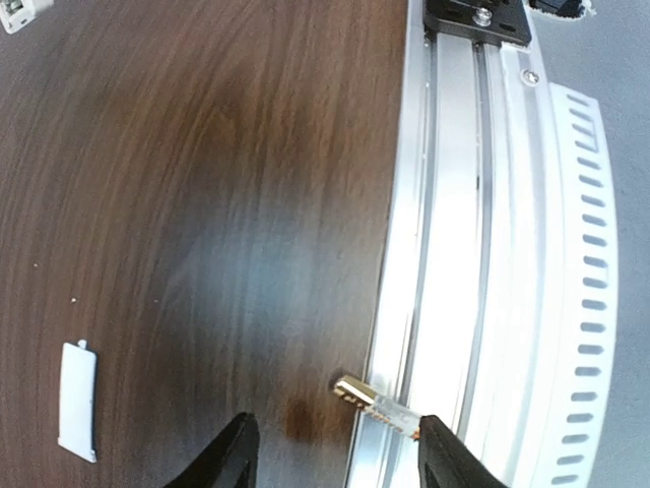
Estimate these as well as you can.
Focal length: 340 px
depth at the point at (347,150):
6.1 inches
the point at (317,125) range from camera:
6.3 inches
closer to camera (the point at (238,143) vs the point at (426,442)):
the point at (426,442)
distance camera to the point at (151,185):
6.1 inches
